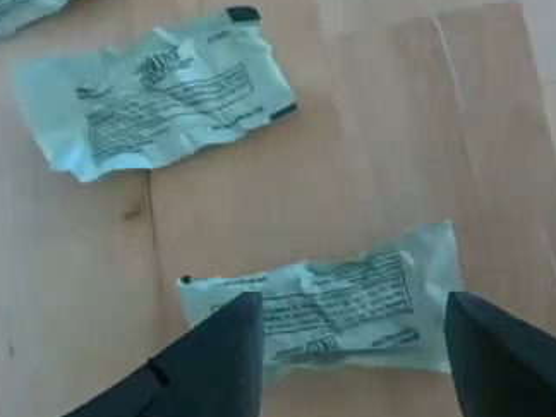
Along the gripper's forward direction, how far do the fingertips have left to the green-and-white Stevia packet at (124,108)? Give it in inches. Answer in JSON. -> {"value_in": 1.1}
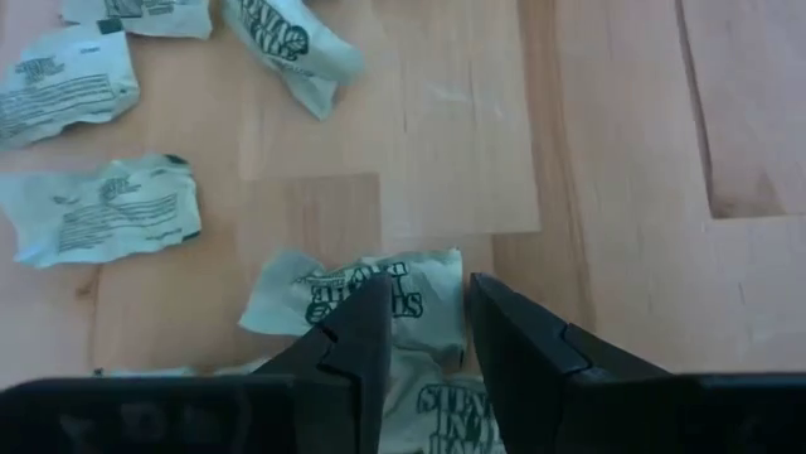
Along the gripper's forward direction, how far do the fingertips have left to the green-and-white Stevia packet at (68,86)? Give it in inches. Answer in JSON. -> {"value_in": 1.4}
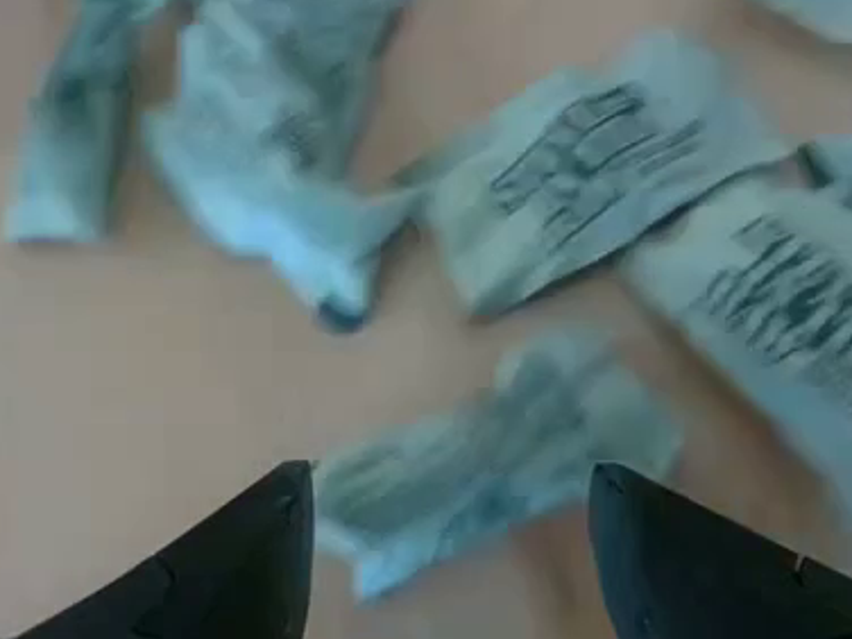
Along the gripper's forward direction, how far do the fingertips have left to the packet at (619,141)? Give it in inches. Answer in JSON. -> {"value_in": 1.2}
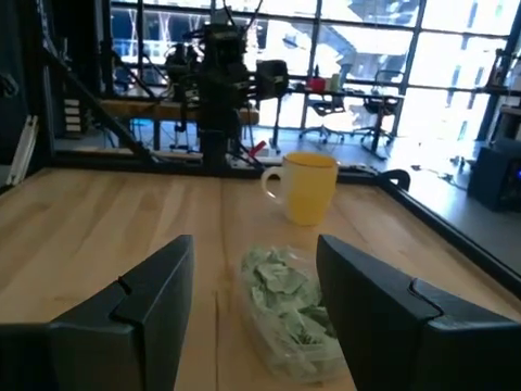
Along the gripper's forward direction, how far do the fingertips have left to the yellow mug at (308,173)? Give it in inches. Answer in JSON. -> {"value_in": 16.1}
